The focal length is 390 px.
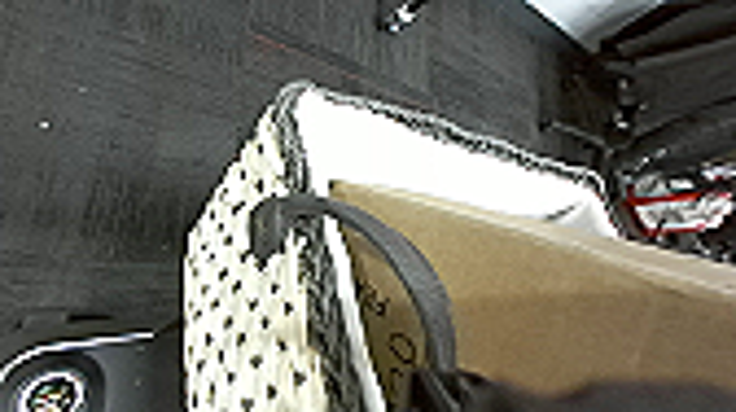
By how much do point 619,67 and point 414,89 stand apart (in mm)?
1443

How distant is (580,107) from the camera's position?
6.526 feet

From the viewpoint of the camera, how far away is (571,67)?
2.046 metres

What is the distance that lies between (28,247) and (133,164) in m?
0.219

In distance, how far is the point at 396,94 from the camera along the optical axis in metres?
1.235

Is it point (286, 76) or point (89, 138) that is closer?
point (89, 138)

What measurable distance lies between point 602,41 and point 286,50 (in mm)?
1438

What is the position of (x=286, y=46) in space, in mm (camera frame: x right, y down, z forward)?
(-197, -443, 1017)

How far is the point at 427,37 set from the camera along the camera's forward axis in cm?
137.9

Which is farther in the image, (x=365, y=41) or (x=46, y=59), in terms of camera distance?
(x=365, y=41)

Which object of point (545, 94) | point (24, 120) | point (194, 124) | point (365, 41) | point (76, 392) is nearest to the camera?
point (76, 392)

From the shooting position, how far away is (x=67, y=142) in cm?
69.9

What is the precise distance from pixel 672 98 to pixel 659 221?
106.1 cm

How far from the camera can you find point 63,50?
719 mm

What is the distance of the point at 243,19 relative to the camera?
0.954 m

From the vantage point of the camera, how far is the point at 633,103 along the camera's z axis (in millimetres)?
1495

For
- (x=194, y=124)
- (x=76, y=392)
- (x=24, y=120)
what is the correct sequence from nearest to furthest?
(x=76, y=392) < (x=24, y=120) < (x=194, y=124)

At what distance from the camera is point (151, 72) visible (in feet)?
2.642

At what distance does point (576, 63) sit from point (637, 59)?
616mm

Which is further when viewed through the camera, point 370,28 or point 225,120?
point 370,28

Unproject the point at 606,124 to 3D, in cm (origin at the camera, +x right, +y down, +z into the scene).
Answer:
(134.2, -50.6, 215.3)

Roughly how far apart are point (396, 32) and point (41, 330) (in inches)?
47.58

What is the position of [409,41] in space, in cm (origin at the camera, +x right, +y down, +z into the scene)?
(15.6, -58.7, 131.5)
